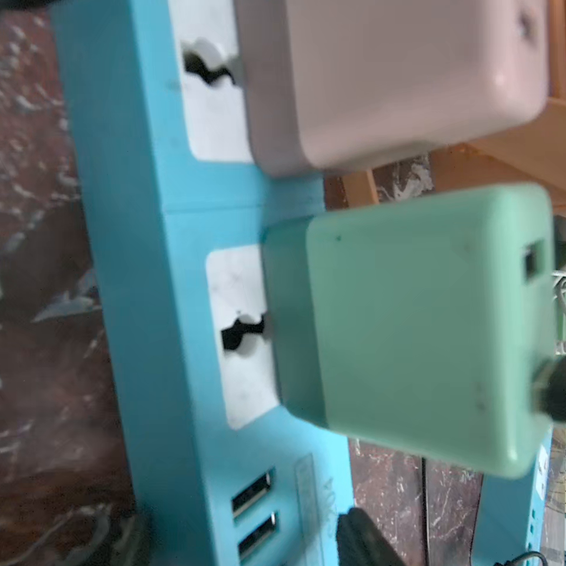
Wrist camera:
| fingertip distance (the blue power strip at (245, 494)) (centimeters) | 1.5 |
